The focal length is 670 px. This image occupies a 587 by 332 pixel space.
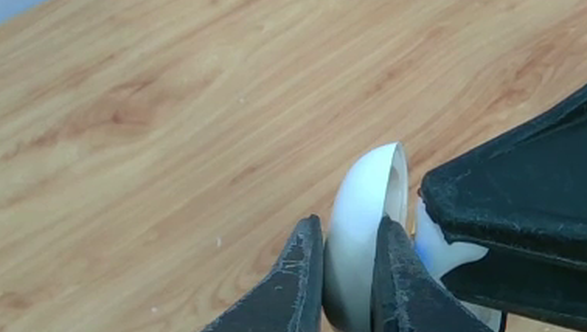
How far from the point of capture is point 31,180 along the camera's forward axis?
0.53 metres

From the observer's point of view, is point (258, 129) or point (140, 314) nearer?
point (140, 314)

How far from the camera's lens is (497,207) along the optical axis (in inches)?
4.53

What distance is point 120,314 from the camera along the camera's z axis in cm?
47.4

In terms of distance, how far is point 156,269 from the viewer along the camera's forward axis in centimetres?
48.9

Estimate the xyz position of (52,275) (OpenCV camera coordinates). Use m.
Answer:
(-0.168, 0.077, 0.491)

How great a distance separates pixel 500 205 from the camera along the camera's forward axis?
0.377 feet

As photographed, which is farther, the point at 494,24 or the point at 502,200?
the point at 494,24

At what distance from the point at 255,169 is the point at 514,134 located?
0.41 metres

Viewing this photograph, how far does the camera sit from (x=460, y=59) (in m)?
0.57

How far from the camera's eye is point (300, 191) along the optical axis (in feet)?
1.69

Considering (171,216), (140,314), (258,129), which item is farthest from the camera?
(258,129)

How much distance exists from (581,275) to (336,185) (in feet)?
1.28

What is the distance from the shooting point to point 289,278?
0.11 meters

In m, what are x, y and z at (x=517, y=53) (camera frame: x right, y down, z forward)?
(0.197, -0.099, 0.571)

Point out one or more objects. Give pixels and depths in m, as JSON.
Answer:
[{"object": "white pebble-like charging case", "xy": [370, 185], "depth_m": 0.151}]

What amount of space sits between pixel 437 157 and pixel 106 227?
255 mm

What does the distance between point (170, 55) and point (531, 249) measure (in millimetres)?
506
